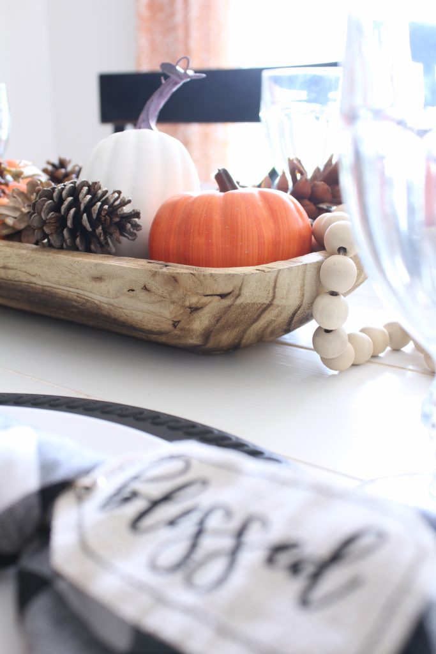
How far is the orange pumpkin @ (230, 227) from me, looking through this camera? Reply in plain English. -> The camera is 29.4 inches from the orange pumpkin @ (230, 227).
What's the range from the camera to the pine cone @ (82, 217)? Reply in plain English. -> Approximately 30.3 inches.
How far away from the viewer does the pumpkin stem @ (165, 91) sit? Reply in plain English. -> The pumpkin stem @ (165, 91) sits about 36.5 inches away.
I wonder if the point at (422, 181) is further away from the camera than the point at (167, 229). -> no
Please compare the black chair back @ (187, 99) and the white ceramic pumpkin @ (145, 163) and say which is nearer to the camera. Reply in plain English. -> Looks like the white ceramic pumpkin.
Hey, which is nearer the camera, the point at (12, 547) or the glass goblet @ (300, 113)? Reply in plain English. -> I'd say the point at (12, 547).
